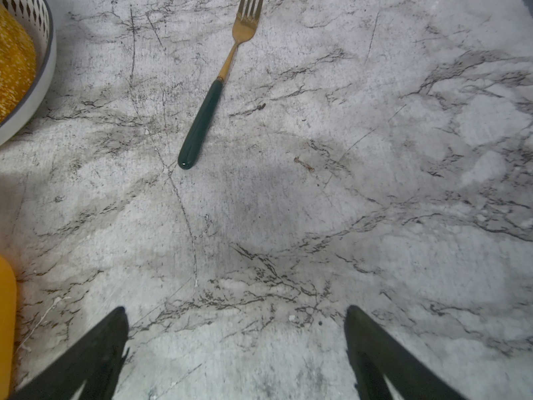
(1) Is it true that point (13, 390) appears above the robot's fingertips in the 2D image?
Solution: No.
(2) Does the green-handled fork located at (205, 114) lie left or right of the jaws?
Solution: Left.
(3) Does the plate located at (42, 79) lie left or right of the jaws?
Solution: Left.
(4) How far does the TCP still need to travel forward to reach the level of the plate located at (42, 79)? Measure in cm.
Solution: 14.8 cm.
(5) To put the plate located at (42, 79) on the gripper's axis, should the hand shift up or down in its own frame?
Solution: Up.
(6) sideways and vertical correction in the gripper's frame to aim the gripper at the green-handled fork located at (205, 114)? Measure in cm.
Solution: Left: 3.0 cm, up: 5.8 cm.
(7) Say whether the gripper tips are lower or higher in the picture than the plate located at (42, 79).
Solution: Lower.
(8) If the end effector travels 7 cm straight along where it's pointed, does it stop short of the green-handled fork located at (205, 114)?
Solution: Yes.
